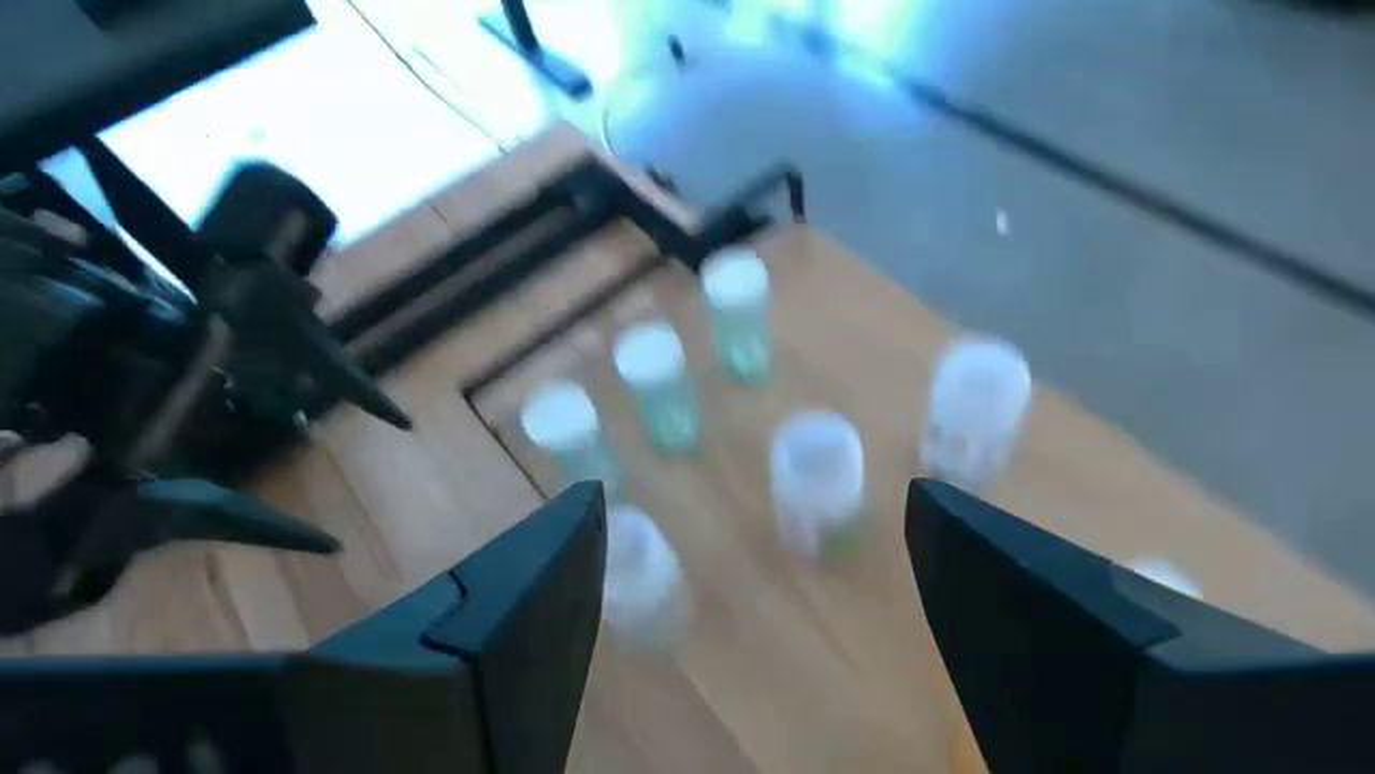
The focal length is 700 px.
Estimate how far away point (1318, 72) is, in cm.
176.5
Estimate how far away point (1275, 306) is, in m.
1.399
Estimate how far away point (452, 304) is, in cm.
56.8
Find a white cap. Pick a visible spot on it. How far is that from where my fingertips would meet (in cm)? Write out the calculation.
Where the fingertips would meet: at (768, 506), depth ≈ 10.9 cm
White cap: at (561, 422), depth ≈ 25.7 cm
Ahead = object depth - fingertip depth = 25.7 - 10.9 = 14.8 cm
Right of the fingertips ≈ -6.2 cm
Down from the fingertips ≈ -0.6 cm
Distance = √(ahead² + right² + down²) = √(14.8² + (-6.2)² + (-0.6)²) = 16.1 cm
